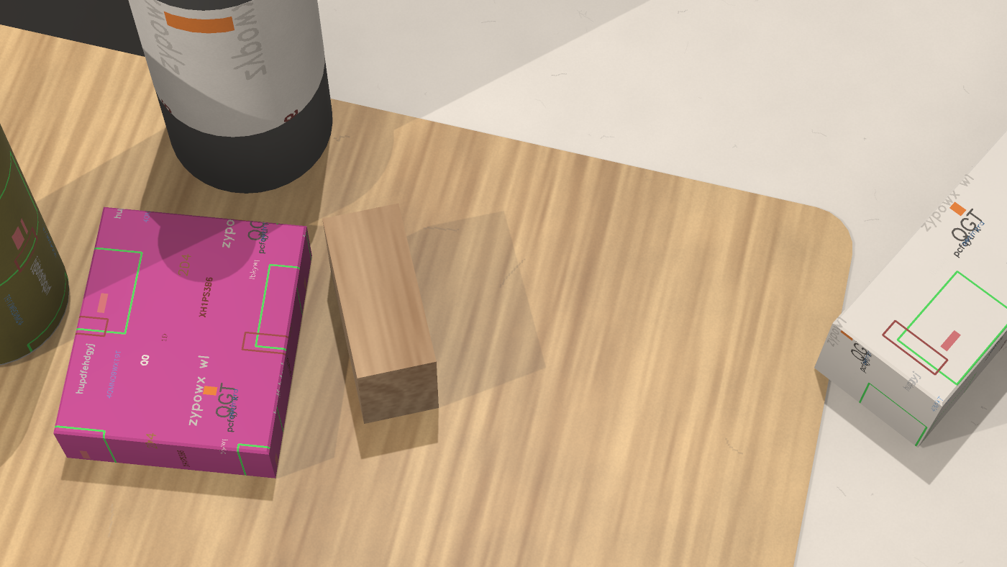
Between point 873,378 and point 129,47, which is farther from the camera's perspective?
point 129,47

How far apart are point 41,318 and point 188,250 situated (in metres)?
0.05

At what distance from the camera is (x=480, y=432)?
62.4cm

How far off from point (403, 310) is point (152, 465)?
0.331 feet

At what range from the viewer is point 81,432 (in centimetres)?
59.7

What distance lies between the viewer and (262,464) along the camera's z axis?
60.4cm

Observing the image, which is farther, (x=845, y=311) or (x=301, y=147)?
(x=301, y=147)

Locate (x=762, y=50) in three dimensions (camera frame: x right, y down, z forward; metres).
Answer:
(0.098, -0.088, 0.694)

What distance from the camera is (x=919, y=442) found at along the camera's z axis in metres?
0.62

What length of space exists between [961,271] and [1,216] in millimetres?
309

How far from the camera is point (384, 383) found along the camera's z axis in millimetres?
599

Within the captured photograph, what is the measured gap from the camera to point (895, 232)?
661 mm

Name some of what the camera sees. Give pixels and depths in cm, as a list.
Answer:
- block [382, 313]: 60.0 cm

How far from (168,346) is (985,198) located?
27.8 centimetres

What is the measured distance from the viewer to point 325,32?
696mm

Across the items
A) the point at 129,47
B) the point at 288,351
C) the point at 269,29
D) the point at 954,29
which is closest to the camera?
the point at 269,29

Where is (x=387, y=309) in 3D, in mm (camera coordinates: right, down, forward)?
(-38, 8, 601)

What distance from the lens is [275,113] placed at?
0.62 metres
